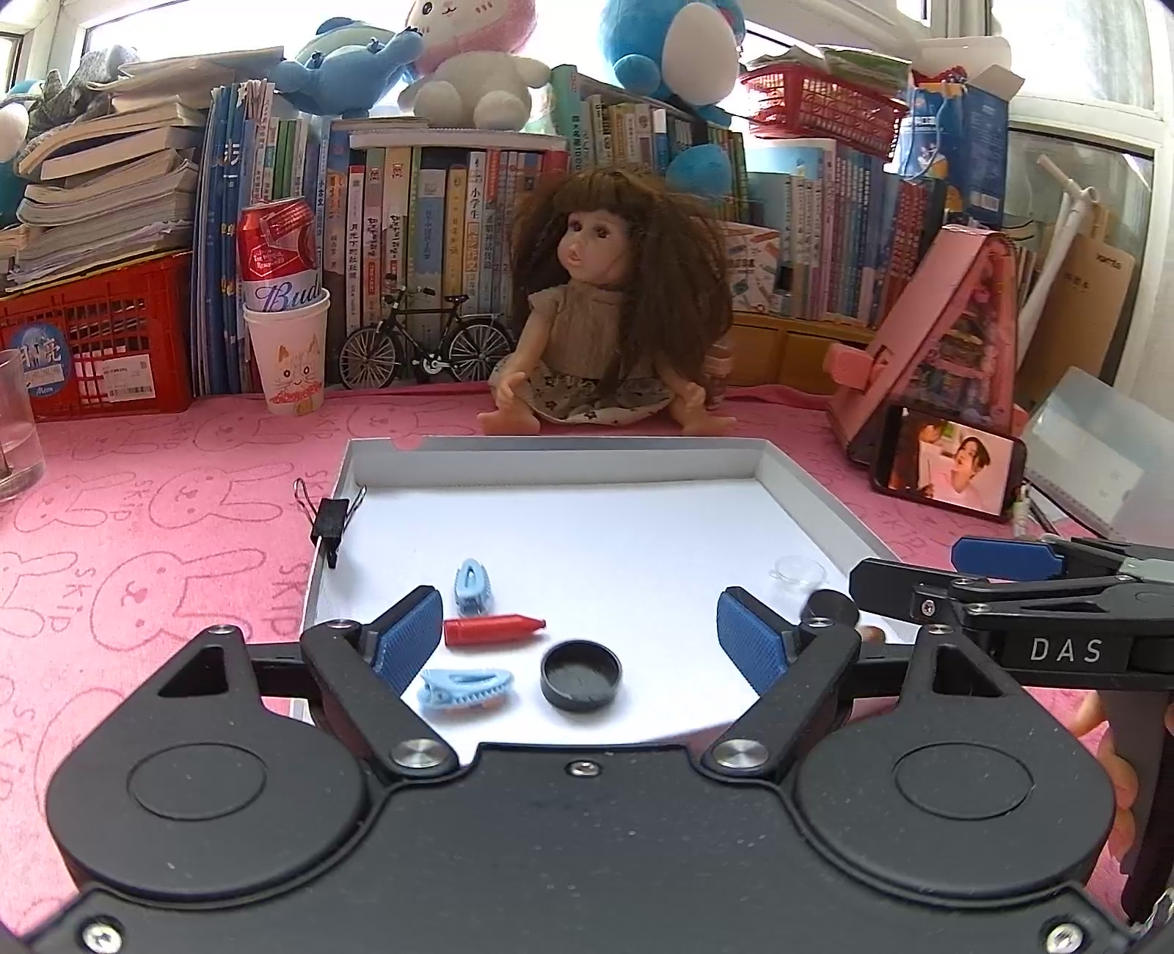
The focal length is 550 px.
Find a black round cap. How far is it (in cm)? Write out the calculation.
Pixel: (582, 674)
Edge pixels: (540, 676), (621, 676)
Span in pixels = 621 - 540 = 81 px
Real span: about 3.4 cm
Depth = focal length * real span / span in pixels = 550 * 3.4 / 81 = 23.1 cm
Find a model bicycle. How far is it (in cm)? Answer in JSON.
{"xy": [431, 363], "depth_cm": 50.6}
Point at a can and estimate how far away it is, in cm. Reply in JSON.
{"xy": [280, 255], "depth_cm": 35.6}
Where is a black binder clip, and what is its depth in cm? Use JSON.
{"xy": [332, 518], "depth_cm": 24.8}
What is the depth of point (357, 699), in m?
0.070
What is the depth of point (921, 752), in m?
0.052
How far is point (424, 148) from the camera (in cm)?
44.4
